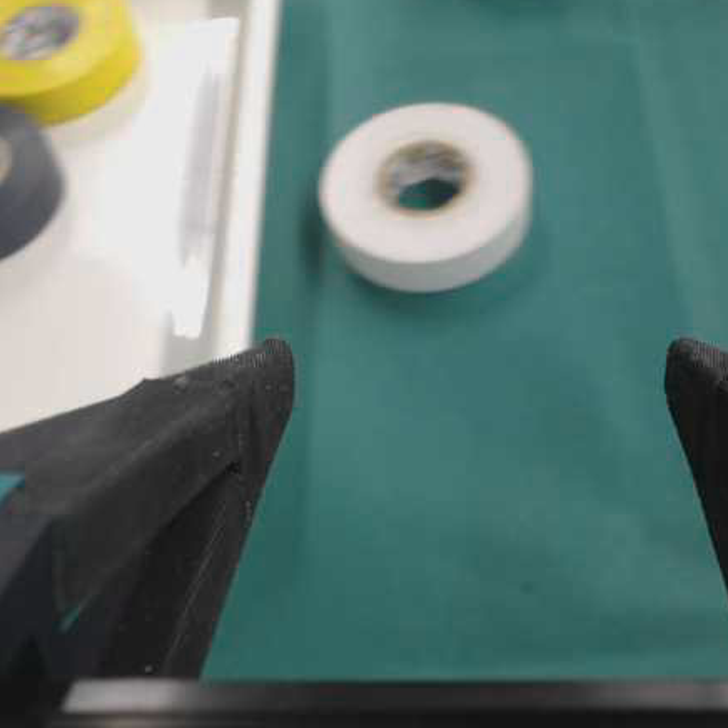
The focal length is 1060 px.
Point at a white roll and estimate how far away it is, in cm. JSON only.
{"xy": [443, 247], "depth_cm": 37.1}
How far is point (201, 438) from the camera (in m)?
0.124
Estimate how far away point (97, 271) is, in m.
0.398
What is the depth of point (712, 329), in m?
0.368
